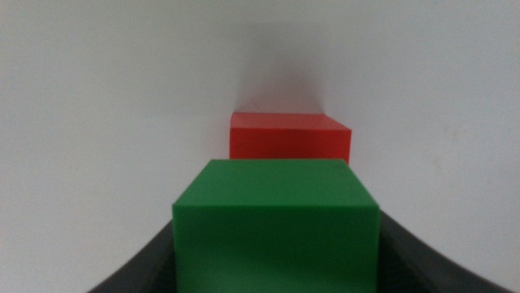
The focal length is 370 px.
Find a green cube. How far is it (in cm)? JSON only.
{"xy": [276, 221], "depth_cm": 9.2}
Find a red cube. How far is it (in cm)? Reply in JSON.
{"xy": [290, 136], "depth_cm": 14.8}
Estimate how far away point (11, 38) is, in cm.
17.7
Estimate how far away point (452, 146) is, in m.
0.202
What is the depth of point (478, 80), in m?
0.198
